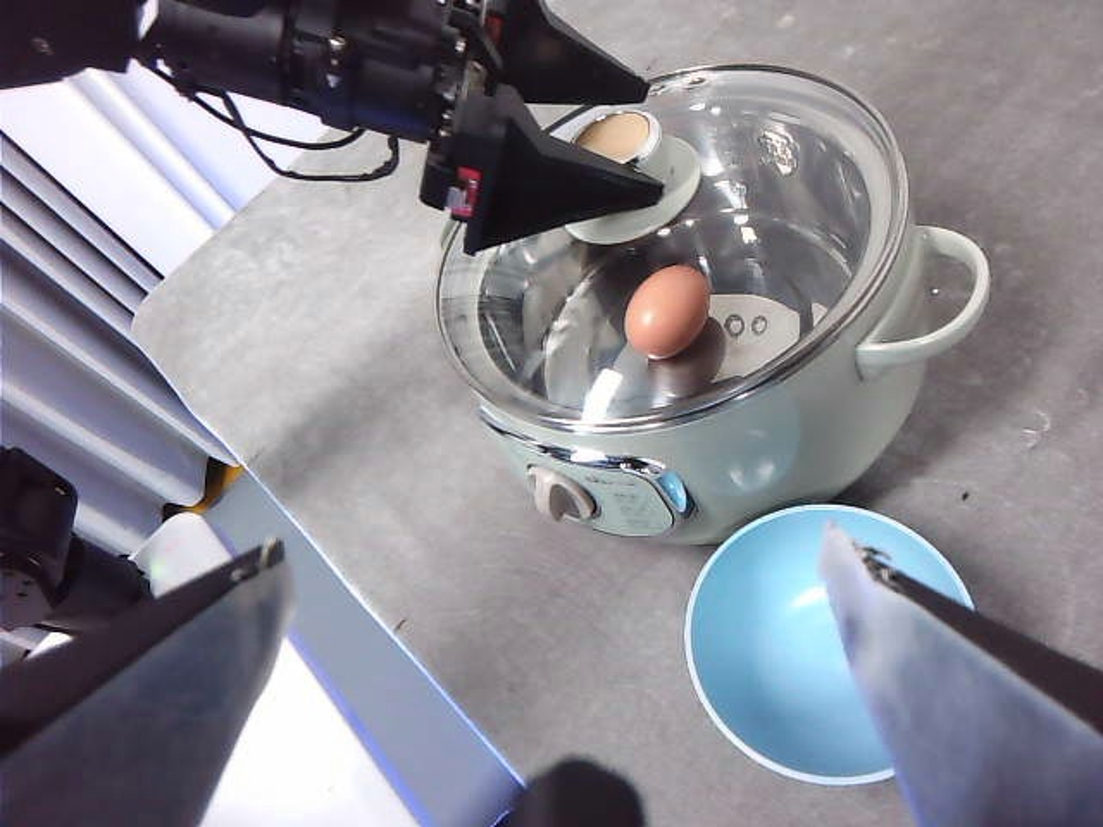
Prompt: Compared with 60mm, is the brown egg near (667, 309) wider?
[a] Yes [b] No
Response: [b] No

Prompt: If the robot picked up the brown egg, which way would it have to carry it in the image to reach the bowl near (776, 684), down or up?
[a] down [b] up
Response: [a] down

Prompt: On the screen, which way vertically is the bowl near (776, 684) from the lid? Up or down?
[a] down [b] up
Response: [a] down

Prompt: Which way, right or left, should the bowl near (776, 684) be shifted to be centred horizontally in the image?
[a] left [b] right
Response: [a] left

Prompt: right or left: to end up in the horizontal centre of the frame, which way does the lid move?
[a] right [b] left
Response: [b] left

